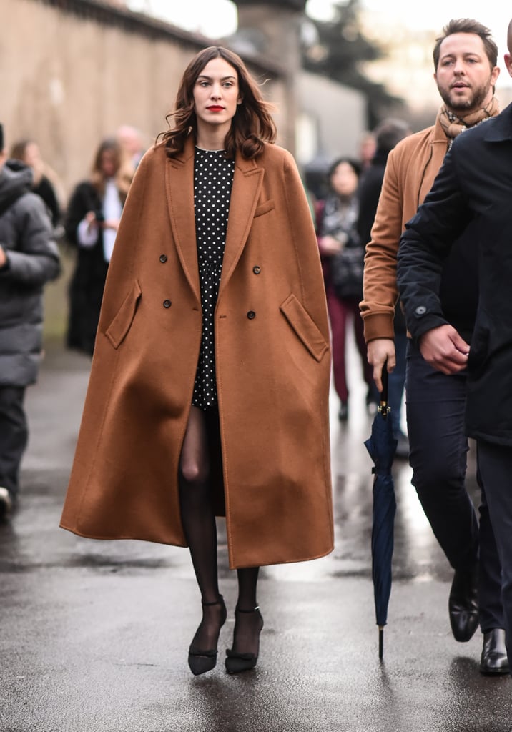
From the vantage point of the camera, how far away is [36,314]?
1460 cm

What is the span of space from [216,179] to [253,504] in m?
1.16

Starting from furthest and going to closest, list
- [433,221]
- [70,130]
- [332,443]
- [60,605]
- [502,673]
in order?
[70,130]
[332,443]
[60,605]
[502,673]
[433,221]

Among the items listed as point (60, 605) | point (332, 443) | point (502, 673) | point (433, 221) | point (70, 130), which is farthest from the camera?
point (70, 130)

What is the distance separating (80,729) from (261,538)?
1517mm

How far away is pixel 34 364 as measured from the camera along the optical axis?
14.5 metres

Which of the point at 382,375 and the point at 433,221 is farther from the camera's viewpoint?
the point at 382,375

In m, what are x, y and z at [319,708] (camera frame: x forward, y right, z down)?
(8.42, 0.20, 1.08)

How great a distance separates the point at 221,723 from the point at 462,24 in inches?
117

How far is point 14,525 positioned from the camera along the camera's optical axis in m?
13.9

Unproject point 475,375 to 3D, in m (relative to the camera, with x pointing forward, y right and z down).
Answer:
(7.11, 0.58, 0.03)

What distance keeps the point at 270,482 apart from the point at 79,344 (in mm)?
11657

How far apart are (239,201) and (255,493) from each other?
1015 millimetres

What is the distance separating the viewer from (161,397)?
9.33m

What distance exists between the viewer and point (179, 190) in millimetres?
9377

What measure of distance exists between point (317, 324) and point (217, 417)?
54 centimetres

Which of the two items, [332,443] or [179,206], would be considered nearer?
[179,206]

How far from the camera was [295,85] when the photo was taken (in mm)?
58060

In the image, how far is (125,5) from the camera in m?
40.6

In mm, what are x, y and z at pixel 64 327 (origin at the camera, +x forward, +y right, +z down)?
(35286, -2517, -513)

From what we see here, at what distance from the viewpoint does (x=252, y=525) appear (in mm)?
9340

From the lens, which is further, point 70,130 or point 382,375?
point 70,130

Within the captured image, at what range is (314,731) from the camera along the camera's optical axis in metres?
8.01
